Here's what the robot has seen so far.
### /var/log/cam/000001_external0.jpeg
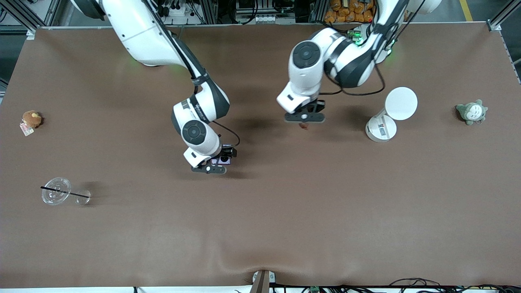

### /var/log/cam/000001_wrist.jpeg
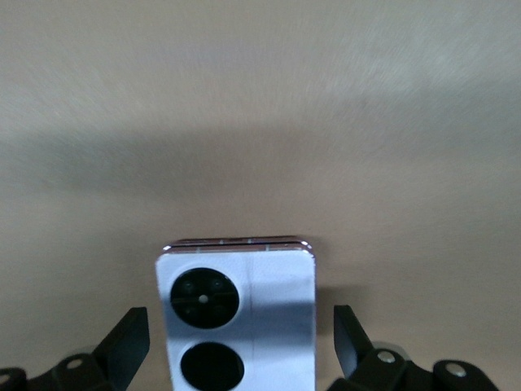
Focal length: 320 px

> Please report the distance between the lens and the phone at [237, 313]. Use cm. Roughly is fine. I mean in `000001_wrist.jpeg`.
14 cm.
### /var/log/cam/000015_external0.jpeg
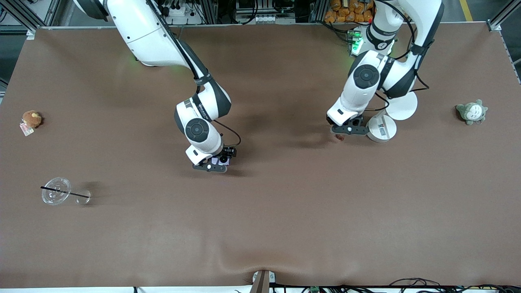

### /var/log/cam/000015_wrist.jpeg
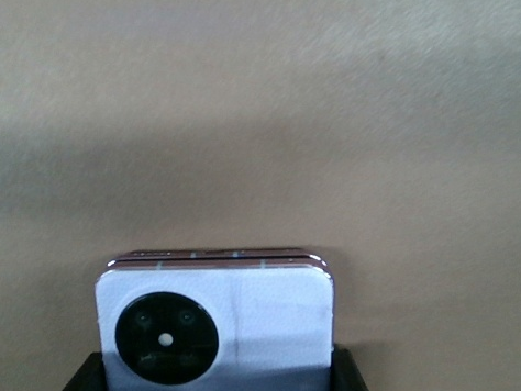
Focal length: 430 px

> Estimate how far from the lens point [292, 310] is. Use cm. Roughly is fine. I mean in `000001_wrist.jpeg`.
14 cm.
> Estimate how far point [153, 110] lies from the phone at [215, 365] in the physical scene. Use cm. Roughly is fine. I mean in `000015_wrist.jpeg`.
8 cm.
